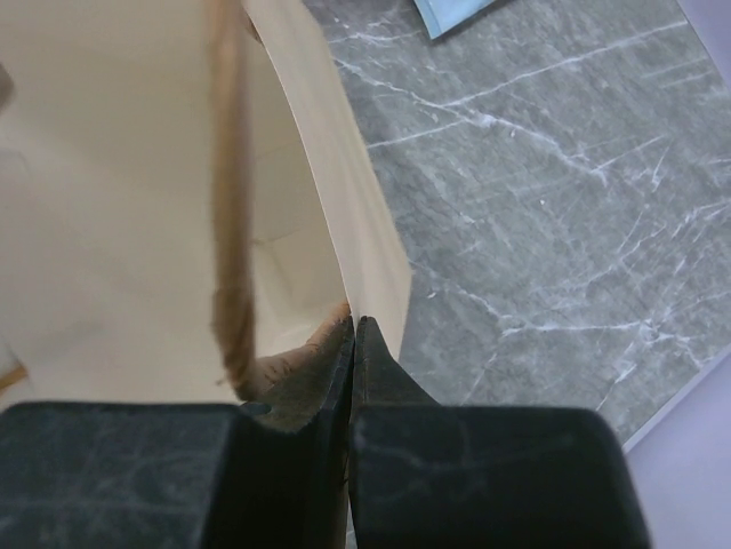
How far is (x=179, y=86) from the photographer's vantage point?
416 millimetres

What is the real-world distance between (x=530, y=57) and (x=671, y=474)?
46.8cm

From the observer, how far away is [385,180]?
43.7cm

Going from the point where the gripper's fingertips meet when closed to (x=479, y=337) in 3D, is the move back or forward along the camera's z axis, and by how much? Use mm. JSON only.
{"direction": "forward", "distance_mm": 305}

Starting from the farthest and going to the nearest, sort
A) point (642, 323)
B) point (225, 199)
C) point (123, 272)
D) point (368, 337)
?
point (642, 323) > point (225, 199) > point (123, 272) > point (368, 337)

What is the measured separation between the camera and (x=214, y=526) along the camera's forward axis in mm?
31

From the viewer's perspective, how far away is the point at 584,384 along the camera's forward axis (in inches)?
18.74

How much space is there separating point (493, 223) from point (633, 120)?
203 mm

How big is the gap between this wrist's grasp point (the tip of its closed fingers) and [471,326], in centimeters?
32.2

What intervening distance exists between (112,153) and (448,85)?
329 mm

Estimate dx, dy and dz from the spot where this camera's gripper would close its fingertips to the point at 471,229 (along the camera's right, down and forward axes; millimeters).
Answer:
(103, -61, 304)

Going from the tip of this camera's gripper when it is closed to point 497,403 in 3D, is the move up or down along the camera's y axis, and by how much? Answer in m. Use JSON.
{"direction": "down", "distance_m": 0.115}

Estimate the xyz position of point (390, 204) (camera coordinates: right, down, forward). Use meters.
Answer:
(0.015, -0.066, 0.438)

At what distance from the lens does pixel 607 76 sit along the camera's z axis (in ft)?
1.58

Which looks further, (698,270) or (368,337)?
(698,270)

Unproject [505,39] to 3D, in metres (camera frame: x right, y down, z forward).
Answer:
(0.136, -0.240, 0.462)

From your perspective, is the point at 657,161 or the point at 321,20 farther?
the point at 657,161

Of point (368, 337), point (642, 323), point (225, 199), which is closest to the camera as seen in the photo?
point (368, 337)

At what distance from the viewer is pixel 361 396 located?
0.278 feet

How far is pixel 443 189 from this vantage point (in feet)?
1.47

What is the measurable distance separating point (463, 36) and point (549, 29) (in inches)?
3.90

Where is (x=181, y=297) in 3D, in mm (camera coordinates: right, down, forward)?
(-183, 25, 425)

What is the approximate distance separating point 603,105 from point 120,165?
49.6 cm

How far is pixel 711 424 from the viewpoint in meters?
0.50

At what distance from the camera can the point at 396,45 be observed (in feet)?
1.44

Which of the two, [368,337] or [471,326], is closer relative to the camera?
[368,337]

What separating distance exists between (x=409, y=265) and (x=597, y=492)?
0.41 metres
